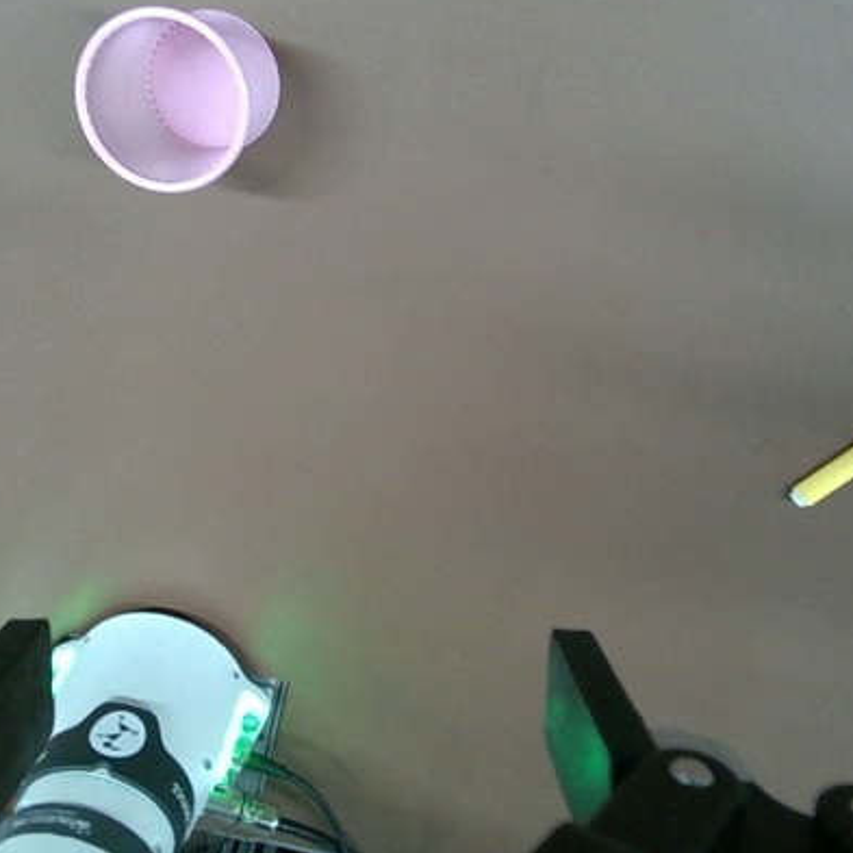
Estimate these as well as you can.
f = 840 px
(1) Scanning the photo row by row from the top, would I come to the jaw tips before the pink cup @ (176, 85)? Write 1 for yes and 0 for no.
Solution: 0
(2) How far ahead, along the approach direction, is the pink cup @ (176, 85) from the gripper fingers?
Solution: 0.357 m
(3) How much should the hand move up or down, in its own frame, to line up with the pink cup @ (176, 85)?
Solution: 0.197 m up
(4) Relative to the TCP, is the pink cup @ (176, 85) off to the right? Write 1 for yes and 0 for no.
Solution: 0
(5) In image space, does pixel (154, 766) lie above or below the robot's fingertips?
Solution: below
